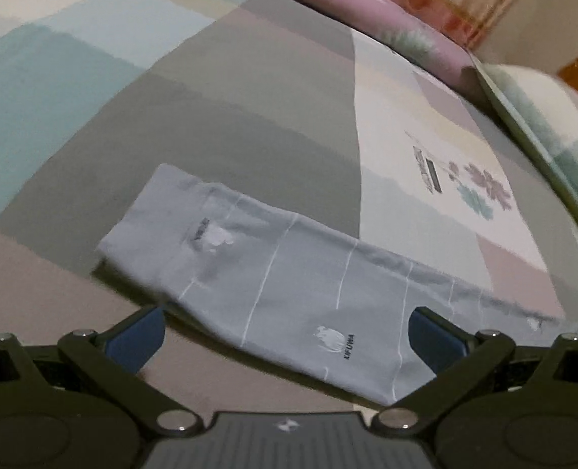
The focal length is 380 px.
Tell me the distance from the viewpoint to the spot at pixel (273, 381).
7.7 in

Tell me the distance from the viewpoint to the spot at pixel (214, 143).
12.0 in

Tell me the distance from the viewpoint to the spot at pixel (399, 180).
16.0 in

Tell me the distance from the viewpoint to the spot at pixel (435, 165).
19.6 in

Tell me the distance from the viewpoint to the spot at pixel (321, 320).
9.1 in

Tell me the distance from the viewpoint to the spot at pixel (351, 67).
24.1 in

